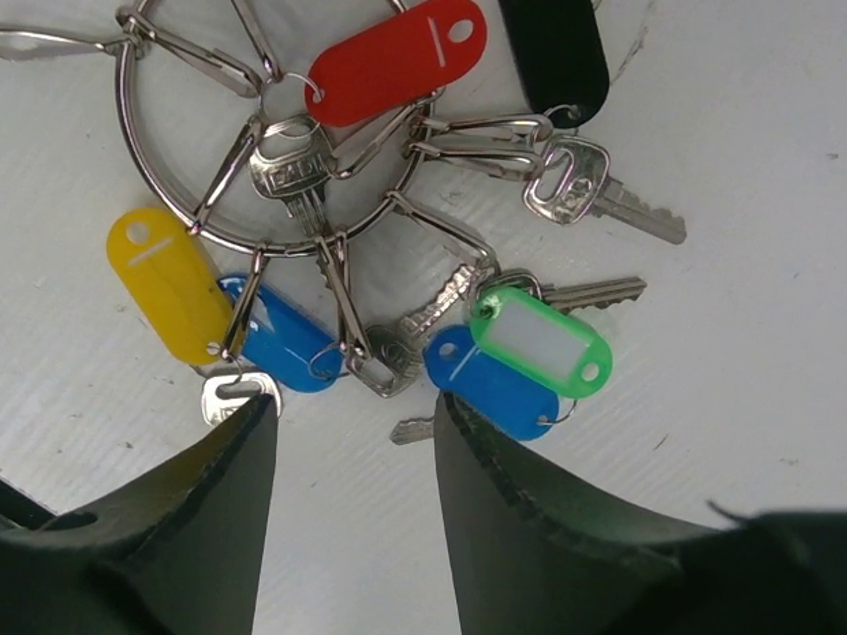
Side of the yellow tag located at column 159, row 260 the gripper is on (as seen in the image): right
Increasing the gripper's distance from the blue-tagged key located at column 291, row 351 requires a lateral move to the right.
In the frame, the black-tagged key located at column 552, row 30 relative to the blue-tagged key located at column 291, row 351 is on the right.
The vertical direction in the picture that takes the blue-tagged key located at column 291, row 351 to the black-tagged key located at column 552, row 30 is up.
